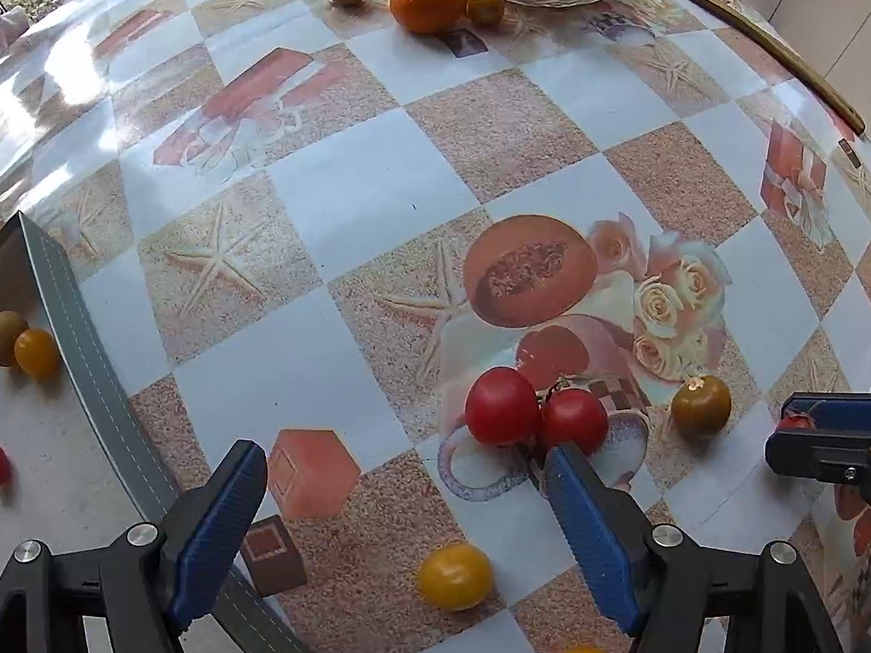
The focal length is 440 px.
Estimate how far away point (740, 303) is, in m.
0.146
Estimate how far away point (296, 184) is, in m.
0.167
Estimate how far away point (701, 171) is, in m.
0.167
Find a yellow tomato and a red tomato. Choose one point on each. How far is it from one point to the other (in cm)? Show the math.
Yellow tomato: at (457, 578), depth ≈ 10.8 cm
Red tomato: at (500, 412), depth ≈ 12.2 cm
Difference in the image plane ≈ 4.8 cm
Depth difference = 12.2 - 10.8 = 1.4 cm
Straight-line distance = √(difference in the image plane² + depth difference²) = √(4.8² + 1.4²) = 5.0 cm
